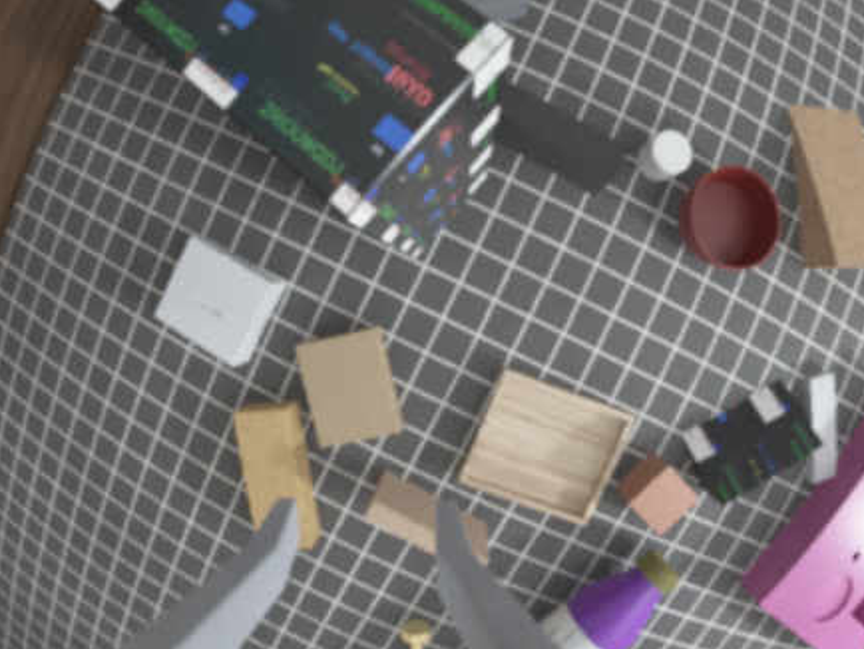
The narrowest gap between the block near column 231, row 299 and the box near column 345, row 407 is 1.0 in.
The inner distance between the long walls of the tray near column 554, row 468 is 2.6 in.
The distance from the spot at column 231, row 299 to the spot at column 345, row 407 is 3.5 in.
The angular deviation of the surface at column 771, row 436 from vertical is 48°.
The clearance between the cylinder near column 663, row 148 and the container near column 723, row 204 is 0.4 in.
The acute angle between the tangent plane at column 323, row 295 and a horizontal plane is 0°.
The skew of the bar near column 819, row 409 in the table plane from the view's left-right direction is 80°.
